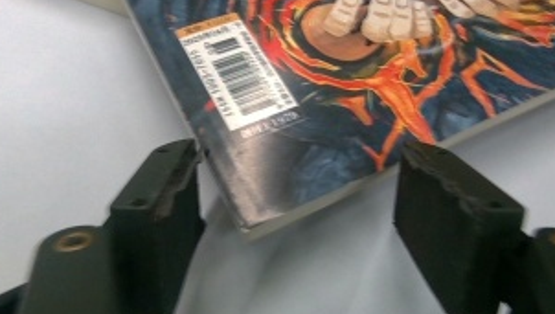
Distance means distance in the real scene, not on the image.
The spot at pixel (46, 125) and the spot at pixel (379, 160) are 104mm apart.
Seen from the camera, the spot at pixel (473, 92) lies at a depth of 108mm.
The spot at pixel (351, 230) lies at a distance from the spot at pixel (388, 311) of about 24mm.
As the crow flies, the spot at pixel (214, 24) to the spot at pixel (74, 175) is 61mm.
The range from the camera to the spot at pixel (351, 230) is 116mm.
The camera sees the spot at pixel (214, 24) at a depth of 110mm.
